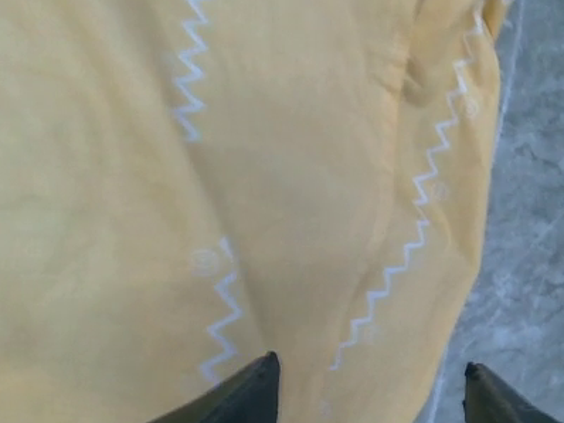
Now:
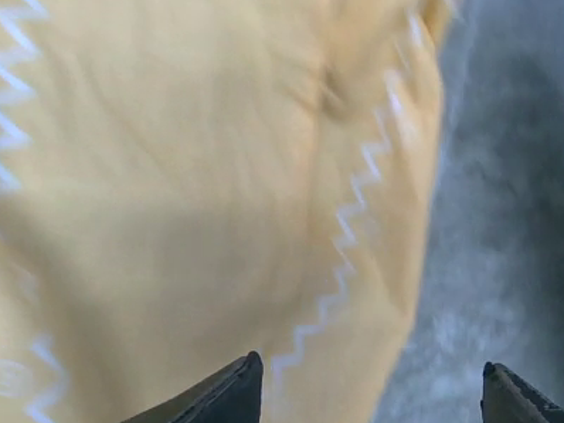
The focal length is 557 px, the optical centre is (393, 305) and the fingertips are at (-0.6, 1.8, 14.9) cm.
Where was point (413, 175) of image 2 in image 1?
[477, 143]
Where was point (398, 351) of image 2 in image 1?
[465, 299]
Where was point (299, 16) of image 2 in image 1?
[388, 19]
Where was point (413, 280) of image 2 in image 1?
[478, 234]
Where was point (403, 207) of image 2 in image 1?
[469, 171]
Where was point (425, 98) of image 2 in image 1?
[487, 80]
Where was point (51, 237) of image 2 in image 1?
[220, 176]
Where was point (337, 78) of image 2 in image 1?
[417, 68]
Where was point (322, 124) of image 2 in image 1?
[403, 107]
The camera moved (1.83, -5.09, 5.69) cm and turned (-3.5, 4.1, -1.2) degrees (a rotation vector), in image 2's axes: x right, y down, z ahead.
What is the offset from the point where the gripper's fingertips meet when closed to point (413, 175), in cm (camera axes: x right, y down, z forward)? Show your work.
In image 1: (477, 143)
Lens distortion: small
Without the rotation = (477, 143) rotated by (3.5, -4.1, 1.2) degrees = (442, 108)
Disparity in y = 108 - 175 = -67 px
Pixels from centre = 108 - 305 = -197 px
Depth = (focal length * move down - pixels from centre * move ahead) / disparity = (557 * (-5.09) - (-197) * 5.69) / (-67) = (-2835.13 - (-1120.93)) / (-67) = -1714.2 / (-67) = 25.6 cm
Right of the camera = (x - centre x) * depth / focal length = (413 - 393) * 25.6 / 557 = 0.9 cm
Down from the camera = (y - centre y) * depth / focal length = (175 - 305) * 25.6 / 557 = -6.0 cm
From the fingertips = (right, down, depth) - fingertips = (0.9, -6.0, 25.6) - (-0.6, 1.8, 14.9) = (1.5, -7.8, 10.7) cm
Between the fingers? no
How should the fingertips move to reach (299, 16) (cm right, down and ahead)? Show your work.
In image 1: (388, 19)
Lens distortion: small
Without the rotation = (388, 19) rotated by (3.5, -4.1, 1.2) degrees = (354, -27)
Disparity in x = 354 - 299 = 55 px
Pixels from centre = 354 - 393 = -39 px
Depth = (focal length * move right - pixels from centre * move ahead) / disparity = (557 * 1.83 - (-39) * 5.69) / 55 = (1019.31 - (-221.91)) / 55 = 1241.22 / 55 = 22.6 cm
Right of the camera = (x - centre x) * depth / focal length = (299 - 393) * 22.6 / 557 = -3.8 cm
Down from the camera = (y - centre y) * depth / focal length = (16 - 305) * 22.6 / 557 = -11.7 cm
From the fingertips = (right, down, depth) - fingertips = (-3.8, -11.7, 22.6) - (-0.6, 1.8, 14.9) = (-3.2, -13.5, 7.7) cm
Between the fingers? no
